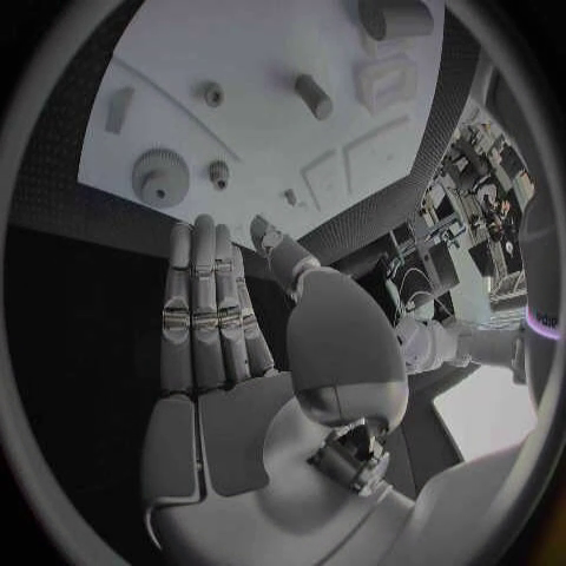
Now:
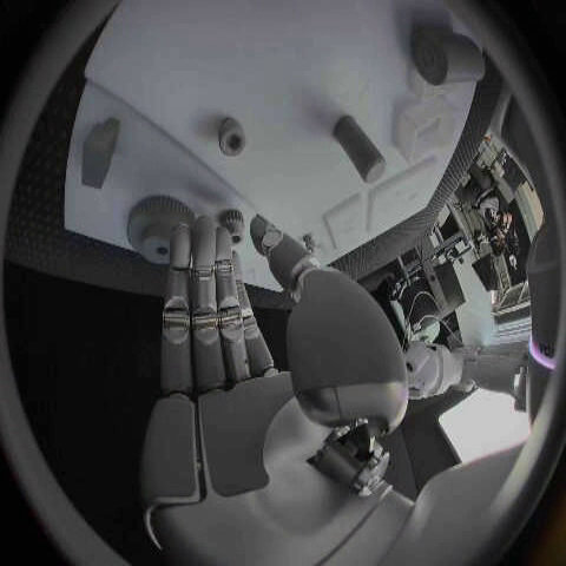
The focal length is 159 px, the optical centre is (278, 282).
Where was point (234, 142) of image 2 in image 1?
[216, 96]
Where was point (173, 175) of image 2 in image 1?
[172, 130]
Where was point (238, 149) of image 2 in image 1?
[219, 101]
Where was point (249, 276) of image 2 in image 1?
[238, 235]
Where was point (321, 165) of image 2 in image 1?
[291, 119]
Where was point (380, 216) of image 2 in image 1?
[359, 177]
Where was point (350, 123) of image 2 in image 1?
[307, 79]
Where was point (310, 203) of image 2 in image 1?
[287, 156]
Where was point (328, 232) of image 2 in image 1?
[309, 190]
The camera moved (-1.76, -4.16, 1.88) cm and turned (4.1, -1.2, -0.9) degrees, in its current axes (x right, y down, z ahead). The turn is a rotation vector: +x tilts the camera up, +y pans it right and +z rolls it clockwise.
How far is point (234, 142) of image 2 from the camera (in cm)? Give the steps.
Same point in image 1: (216, 96)
Lens distortion: too large to triangulate
Depth ≈ 6.2 cm
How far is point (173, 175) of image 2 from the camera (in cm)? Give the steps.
Same point in image 1: (172, 130)
Lens distortion: too large to triangulate
Depth ≈ 8.3 cm
